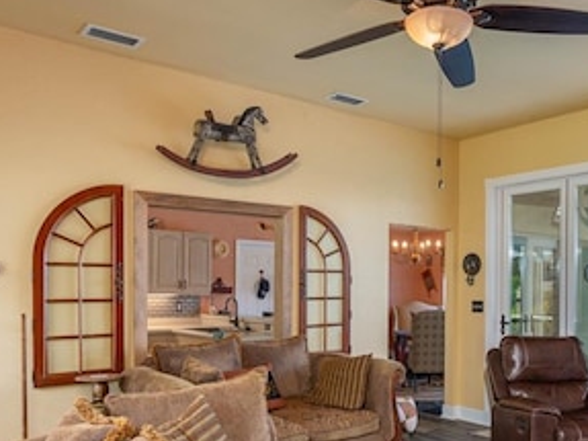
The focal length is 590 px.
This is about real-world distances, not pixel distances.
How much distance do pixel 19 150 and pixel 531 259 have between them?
167 inches

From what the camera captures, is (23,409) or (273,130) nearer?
(23,409)

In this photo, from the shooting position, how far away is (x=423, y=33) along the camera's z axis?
8.58 ft

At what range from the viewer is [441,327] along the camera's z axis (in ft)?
24.3

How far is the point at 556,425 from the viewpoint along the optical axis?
349 centimetres

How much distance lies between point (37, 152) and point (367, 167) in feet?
8.79

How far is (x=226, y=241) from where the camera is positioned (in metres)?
8.39

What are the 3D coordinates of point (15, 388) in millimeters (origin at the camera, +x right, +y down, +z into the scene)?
(-1725, 1100, 4083)

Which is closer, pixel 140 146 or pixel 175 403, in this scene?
pixel 175 403

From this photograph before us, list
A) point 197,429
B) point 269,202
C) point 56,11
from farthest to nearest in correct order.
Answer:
point 269,202
point 56,11
point 197,429

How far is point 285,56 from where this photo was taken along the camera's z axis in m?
4.33

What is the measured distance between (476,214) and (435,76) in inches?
77.3

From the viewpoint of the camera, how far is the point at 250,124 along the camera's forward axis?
4.83 meters

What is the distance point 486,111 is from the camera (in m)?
5.19

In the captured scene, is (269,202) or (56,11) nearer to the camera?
(56,11)

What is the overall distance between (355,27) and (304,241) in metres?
1.96

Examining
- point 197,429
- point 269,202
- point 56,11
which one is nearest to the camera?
point 197,429

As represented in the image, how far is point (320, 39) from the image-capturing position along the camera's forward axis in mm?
3994

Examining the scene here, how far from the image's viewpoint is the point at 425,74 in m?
4.42

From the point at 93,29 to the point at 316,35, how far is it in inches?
54.6

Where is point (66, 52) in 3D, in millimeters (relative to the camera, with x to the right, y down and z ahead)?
(-1427, -1068, 4459)

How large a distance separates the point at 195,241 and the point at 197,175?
128 inches

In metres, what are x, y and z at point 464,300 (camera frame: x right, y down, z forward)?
(1.80, 0.84, 5.93)
